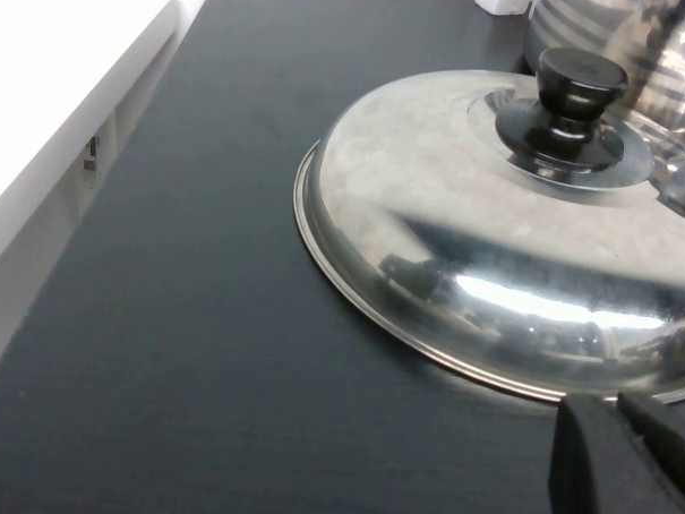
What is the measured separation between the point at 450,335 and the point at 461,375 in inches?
0.57

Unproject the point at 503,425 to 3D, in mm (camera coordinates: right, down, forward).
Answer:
(53, 56, 227)

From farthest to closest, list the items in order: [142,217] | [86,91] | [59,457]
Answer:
[86,91] → [142,217] → [59,457]

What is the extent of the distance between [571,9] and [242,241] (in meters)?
0.300

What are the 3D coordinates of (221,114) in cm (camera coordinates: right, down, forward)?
(-6.3, -7.4, 35.9)

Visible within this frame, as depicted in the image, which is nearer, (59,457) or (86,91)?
(59,457)

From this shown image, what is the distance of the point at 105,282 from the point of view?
0.249 m

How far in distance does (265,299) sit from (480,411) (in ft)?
0.286

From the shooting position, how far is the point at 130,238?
10.64 inches

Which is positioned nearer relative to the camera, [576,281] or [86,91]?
[576,281]

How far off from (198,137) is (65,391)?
0.162 m

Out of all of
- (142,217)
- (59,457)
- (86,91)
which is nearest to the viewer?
(59,457)

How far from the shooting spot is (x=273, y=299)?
0.256m

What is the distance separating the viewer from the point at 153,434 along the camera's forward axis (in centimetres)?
20.3

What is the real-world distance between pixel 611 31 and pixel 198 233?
0.299 meters

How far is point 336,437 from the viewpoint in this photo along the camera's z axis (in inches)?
8.34

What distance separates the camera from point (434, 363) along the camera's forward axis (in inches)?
9.60

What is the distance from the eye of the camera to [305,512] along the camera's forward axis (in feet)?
0.626

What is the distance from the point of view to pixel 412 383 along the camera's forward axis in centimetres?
23.4

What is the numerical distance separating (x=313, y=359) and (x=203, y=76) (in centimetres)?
21.8

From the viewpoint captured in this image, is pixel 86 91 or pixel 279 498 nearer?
pixel 279 498

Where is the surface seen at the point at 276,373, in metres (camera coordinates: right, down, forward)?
(-0.022, 0.039, 0.228)

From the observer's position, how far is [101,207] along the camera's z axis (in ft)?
0.928
